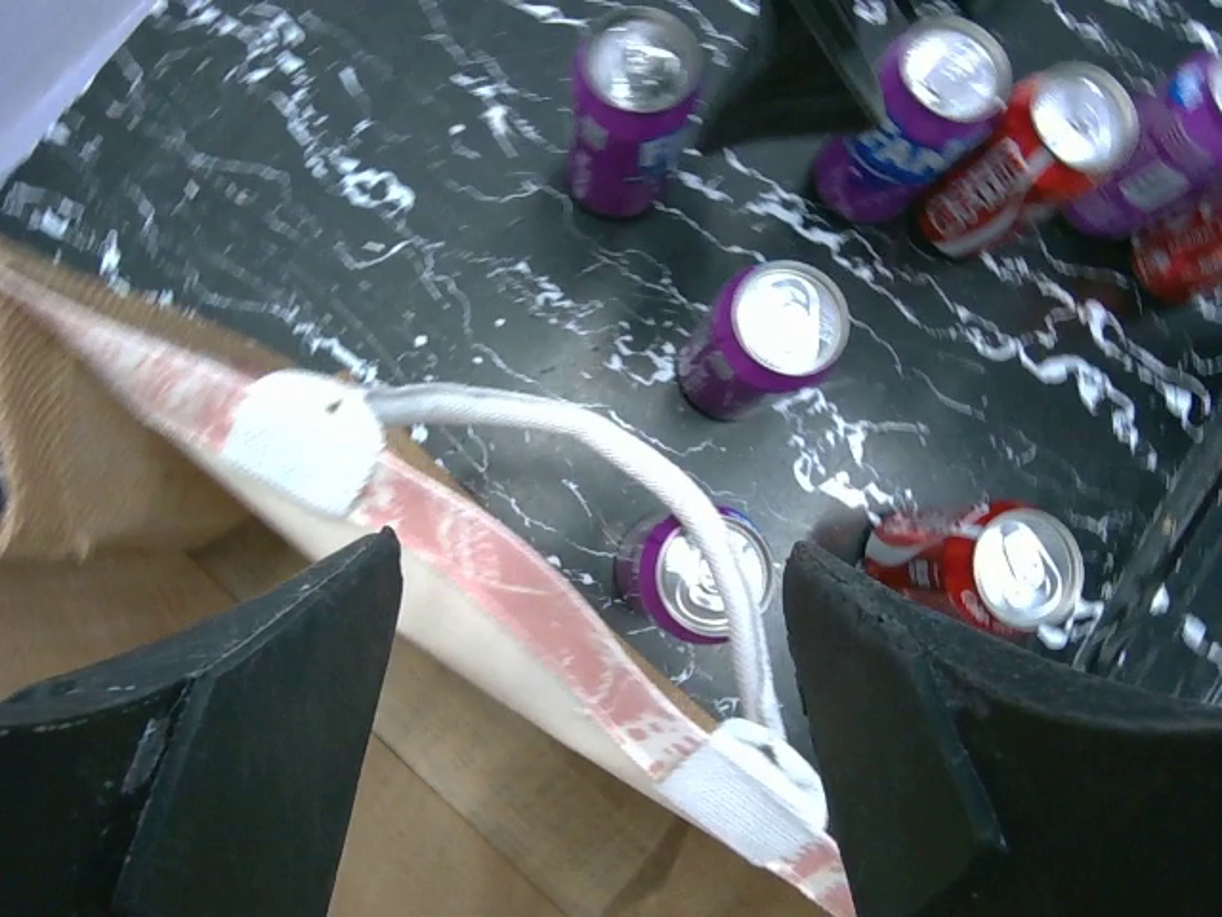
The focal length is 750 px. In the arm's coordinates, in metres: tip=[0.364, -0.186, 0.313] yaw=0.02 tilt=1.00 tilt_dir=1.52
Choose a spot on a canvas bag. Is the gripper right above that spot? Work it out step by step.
Canvas bag: pixel (575, 682)
Where the gripper would land: (546, 557)
Gap right in the image ≈ 0.002 m
Gap up in the image ≈ -0.034 m
Image right, in the arm's axes = (cos(yaw), sin(yaw)) = (cos(0.02), sin(0.02)) = (1.000, 0.020)
Image up, in the arm's axes = (-sin(yaw), cos(yaw)) = (-0.020, 1.000)
Move = gap right * image right + gap up * image up = 0.002 * (1.000, 0.020) + (-0.034) * (-0.020, 1.000) = (0.003, -0.034) m
New position = tip + move = (0.364, -0.186) + (0.003, -0.034) = (0.367, -0.220) m
Length of the move = sqrt(0.003^2 + (-0.034)^2) = 0.034 m
Lined up (within 0.02 m)? 0.034 >= 0.02, so no
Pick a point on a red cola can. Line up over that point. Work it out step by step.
Red cola can: pixel (999, 564)
Where the gripper would land: (546, 557)
Gap right in the image ≈ 0.207 m
Gap up in the image ≈ -0.003 m
Image right, in the arm's axes = (cos(yaw), sin(yaw)) = (cos(0.02), sin(0.02)) = (1.000, 0.020)
Image up, in the arm's axes = (-sin(yaw), cos(yaw)) = (-0.020, 1.000)
Move = gap right * image right + gap up * image up = 0.207 * (1.000, 0.020) + (-0.003) * (-0.020, 1.000) = (0.207, 0.001) m
New position = tip + move = (0.364, -0.186) + (0.207, 0.001) = (0.571, -0.185) m
Length of the move = sqrt(0.207^2 + 0.001^2) = 0.207 m
Lined up already (within 0.02 m)? 0.207 >= 0.02, so no
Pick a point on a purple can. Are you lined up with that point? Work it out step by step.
Purple can: pixel (638, 65)
Where the gripper would land: (546, 557)
Gap right in the image ≈ 0.038 m
Gap up in the image ≈ 0.232 m
Image right, in the arm's axes = (cos(yaw), sin(yaw)) = (cos(0.02), sin(0.02)) = (1.000, 0.020)
Image up, in the arm's axes = (-sin(yaw), cos(yaw)) = (-0.020, 1.000)
Move = gap right * image right + gap up * image up = 0.038 * (1.000, 0.020) + 0.232 * (-0.020, 1.000) = (0.033, 0.233) m
New position = tip + move = (0.364, -0.186) + (0.033, 0.233) = (0.397, 0.047) m
Length of the move = sqrt(0.033^2 + 0.233^2) = 0.235 m
Lined up (within 0.02 m)? 0.235 >= 0.02, so no
